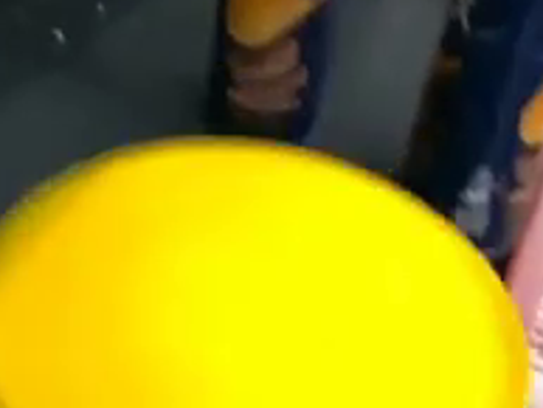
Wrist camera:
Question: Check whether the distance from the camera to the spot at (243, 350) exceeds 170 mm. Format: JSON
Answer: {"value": false}

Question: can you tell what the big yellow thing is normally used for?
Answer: not for sure, since only a smooth, rounded yellow surface is visible and it's not clear what the object is.

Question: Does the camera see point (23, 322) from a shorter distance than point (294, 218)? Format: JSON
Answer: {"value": true}

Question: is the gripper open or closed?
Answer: i can't tell, because no gripper fingers can be clearly made out in the photo.

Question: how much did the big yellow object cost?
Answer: there's no way to tell its price from the photo.

